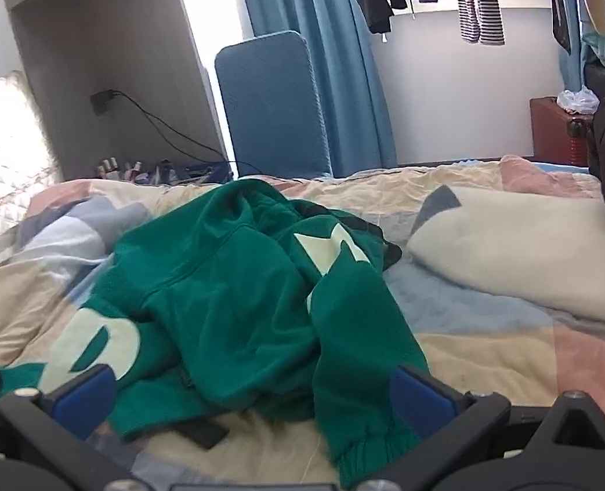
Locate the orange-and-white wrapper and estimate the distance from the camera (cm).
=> orange-and-white wrapper not found
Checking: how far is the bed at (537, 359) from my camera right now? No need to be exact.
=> about 41 cm
